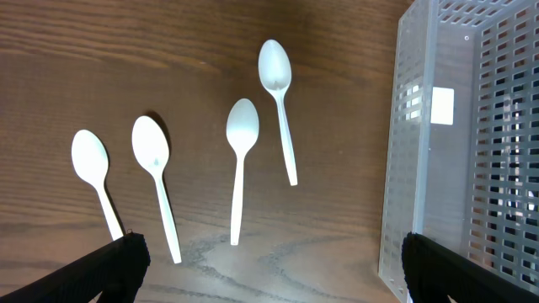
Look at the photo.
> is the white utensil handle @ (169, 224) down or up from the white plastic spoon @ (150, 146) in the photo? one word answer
down
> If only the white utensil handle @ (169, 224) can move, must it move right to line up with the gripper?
yes
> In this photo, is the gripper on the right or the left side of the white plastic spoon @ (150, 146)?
right
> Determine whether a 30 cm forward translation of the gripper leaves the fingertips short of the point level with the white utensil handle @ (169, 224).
no
